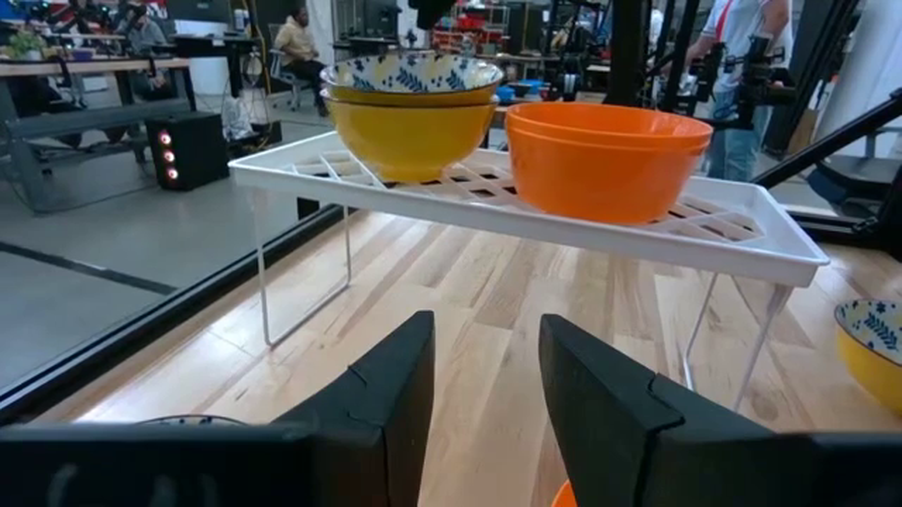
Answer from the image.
Suppose another picture is butted against this photo's right edge. Is the plain orange bowl at (609, 183) nearer that shared border than the opposite edge?
A: yes B: no
Answer: A
To drag the plain orange bowl at (609, 183) toward the centre of the photo, which way should it be pulled, left or right?
A: right B: left
Answer: B
